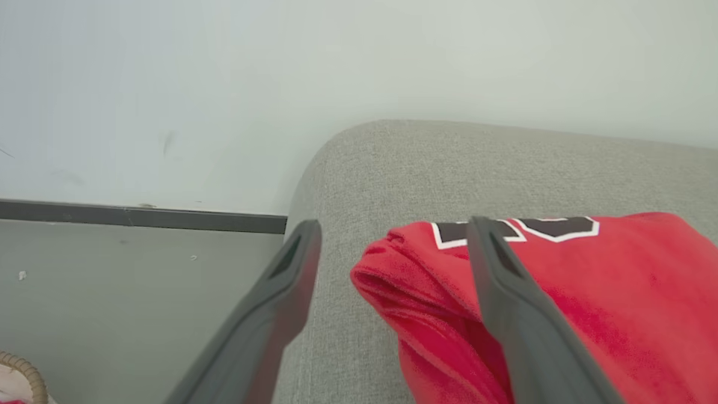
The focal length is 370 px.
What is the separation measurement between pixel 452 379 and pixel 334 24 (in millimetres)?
382

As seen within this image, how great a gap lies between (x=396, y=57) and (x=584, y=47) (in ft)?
0.691

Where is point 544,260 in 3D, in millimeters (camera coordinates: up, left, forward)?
(-25, -78, 151)

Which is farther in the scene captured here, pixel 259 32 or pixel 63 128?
pixel 63 128

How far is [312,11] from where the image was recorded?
0.394m

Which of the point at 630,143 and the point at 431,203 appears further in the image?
the point at 630,143

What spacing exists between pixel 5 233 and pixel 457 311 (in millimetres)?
782

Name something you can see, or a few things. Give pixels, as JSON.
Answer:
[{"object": "jersey", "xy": [642, 323]}]

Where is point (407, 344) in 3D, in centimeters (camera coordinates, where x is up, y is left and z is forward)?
(-5.3, -1.8, 13.5)

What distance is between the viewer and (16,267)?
56.7cm

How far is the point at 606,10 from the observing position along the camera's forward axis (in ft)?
1.239

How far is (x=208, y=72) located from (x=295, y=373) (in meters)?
0.376

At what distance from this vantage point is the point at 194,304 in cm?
55.8

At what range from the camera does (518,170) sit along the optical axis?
288 mm

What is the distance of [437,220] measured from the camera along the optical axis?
0.799ft

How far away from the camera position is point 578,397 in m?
0.058

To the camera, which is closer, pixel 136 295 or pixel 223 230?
pixel 136 295

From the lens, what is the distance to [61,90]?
0.467 meters
